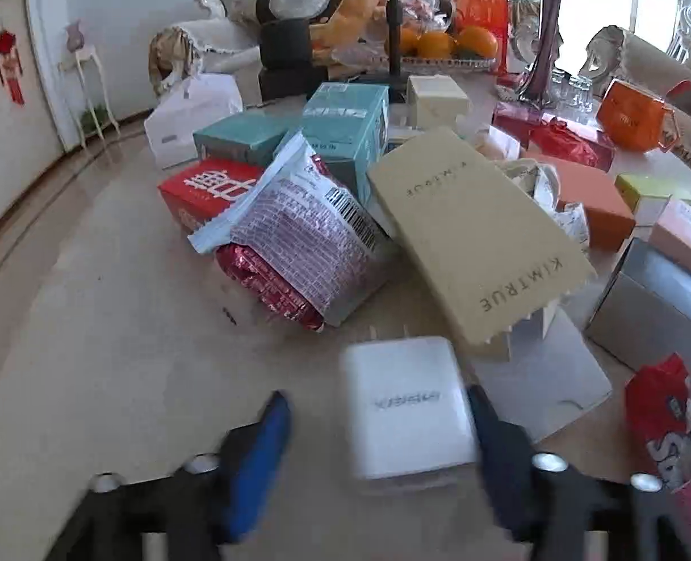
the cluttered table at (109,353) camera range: 14.8 cm
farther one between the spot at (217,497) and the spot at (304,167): The spot at (304,167)
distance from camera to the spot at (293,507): 9.5 cm
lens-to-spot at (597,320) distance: 12.0 cm
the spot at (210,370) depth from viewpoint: 13.8 cm
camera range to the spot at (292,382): 13.0 cm
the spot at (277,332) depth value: 14.8 cm
